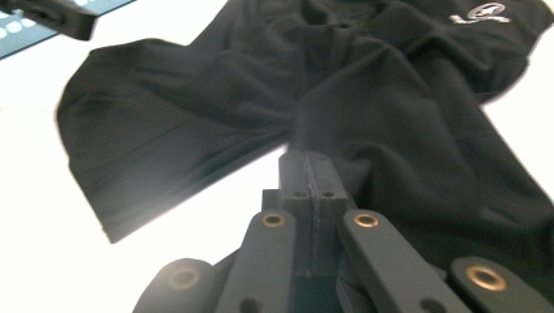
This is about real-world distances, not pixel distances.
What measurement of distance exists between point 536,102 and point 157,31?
361mm

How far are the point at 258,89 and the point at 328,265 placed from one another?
17.3cm

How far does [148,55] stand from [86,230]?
169 millimetres

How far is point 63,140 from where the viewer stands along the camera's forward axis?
0.750 feet

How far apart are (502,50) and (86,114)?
349 millimetres

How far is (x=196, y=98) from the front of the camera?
23.7 cm

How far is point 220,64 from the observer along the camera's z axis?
23.9 cm

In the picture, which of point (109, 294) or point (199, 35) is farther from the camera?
point (199, 35)

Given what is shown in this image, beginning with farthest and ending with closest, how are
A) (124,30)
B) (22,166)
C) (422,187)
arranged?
(124,30), (22,166), (422,187)

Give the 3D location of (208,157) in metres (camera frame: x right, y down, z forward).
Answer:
(-0.049, 0.001, 0.204)

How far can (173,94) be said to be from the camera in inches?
9.69

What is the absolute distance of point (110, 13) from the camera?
359 millimetres

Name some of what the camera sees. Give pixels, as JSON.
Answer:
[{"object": "shorts", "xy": [392, 98]}]

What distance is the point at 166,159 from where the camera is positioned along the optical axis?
206 millimetres

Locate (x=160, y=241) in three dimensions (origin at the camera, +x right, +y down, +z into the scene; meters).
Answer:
(-0.069, 0.051, 0.169)

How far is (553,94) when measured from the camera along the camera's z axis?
0.213m

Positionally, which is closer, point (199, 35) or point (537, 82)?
point (537, 82)

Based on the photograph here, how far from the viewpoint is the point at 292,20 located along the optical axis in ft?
0.895
